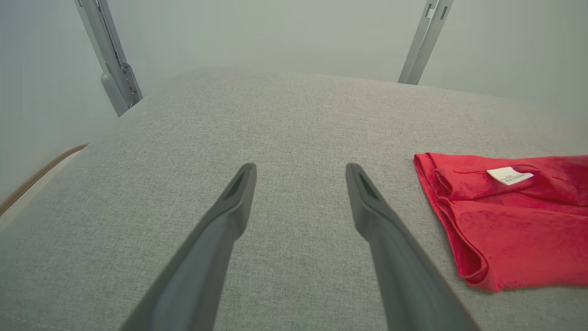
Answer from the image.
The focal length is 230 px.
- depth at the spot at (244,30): 0.695 meters
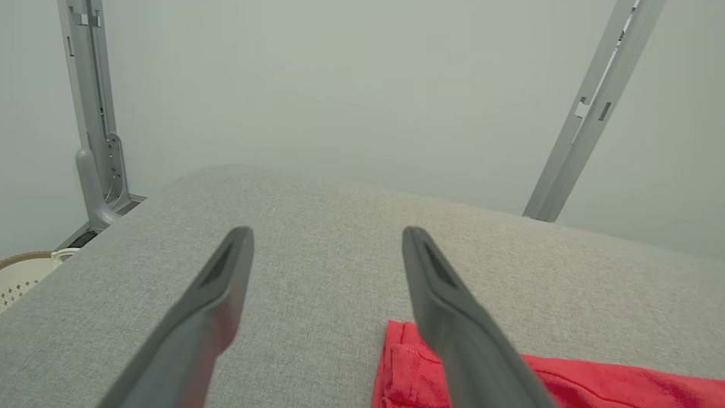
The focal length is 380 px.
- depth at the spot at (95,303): 0.261 meters
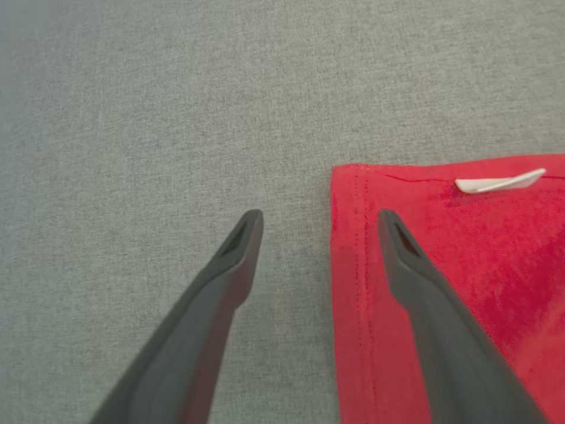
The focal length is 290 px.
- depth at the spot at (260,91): 0.167 meters
